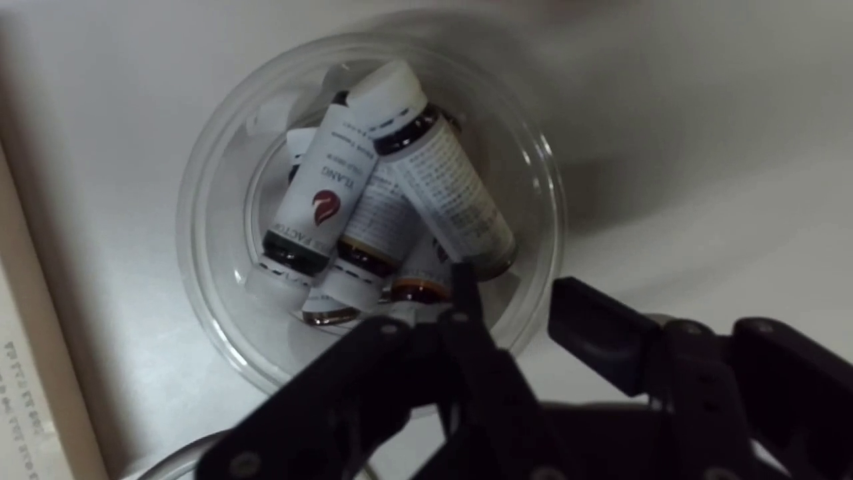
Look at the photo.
- true width of the small bottle at (407, 127) (mm): 23
- the small bottle at (407, 127) longest visible dimension (mm): 79
- the bowl at (235, 175) depth (from camera) (mm): 204
- the small bottle at (407, 127) camera distance (mm): 151
